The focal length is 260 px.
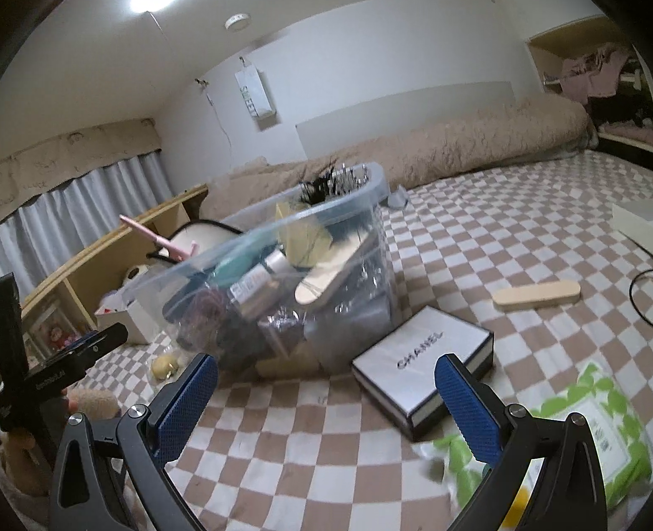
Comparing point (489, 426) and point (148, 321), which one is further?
point (148, 321)

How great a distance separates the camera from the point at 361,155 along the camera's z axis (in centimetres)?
99.7

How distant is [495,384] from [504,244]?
30.0cm

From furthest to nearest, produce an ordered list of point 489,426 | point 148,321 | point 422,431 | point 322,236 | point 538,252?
point 148,321 → point 538,252 → point 322,236 → point 422,431 → point 489,426

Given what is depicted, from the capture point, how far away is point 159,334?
56.9cm

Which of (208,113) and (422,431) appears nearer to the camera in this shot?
(422,431)

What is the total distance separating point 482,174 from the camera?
0.766 meters

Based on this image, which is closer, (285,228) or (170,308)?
(285,228)

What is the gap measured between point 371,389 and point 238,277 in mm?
181

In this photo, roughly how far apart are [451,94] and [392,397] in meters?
1.329

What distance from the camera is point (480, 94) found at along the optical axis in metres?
0.897

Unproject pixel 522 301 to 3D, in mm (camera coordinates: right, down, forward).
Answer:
(248, 42, 254)

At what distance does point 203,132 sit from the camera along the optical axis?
1.221 metres

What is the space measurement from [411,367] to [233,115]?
4.714ft

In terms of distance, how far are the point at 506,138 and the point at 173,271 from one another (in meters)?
1.053

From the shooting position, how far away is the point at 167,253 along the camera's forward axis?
0.329 metres

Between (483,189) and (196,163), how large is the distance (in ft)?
4.809

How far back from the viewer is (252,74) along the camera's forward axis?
95.8cm

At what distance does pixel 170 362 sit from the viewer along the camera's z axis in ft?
1.339

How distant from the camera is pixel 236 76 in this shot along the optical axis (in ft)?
3.161

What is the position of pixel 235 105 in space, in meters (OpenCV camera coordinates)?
(-0.484, -0.869, 1.131)

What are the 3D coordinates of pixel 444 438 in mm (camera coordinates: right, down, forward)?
(103, 147, 168)

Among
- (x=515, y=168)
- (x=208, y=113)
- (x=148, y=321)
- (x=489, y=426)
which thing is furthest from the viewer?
(x=208, y=113)
